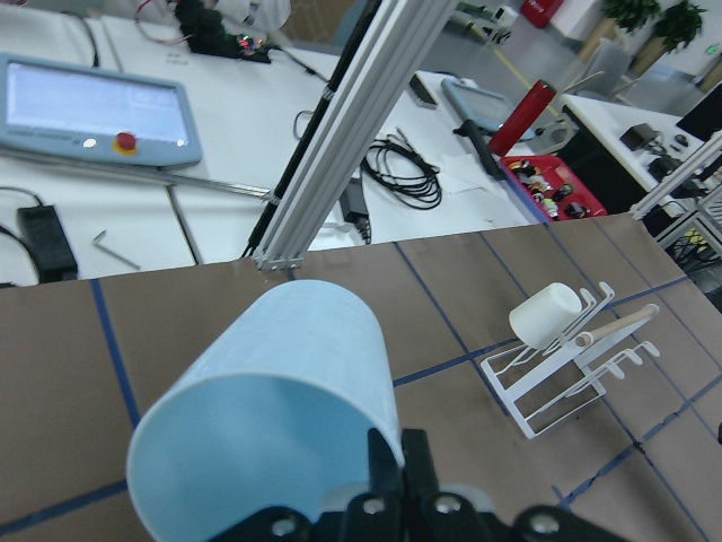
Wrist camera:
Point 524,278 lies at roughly 1035 mm from the camera.
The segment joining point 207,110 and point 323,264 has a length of 455 mm.
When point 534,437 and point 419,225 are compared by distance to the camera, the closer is point 534,437.
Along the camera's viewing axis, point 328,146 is 575 mm out.
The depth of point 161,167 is 850 mm.
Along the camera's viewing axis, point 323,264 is 794 mm out.
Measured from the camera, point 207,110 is 1024 mm away.
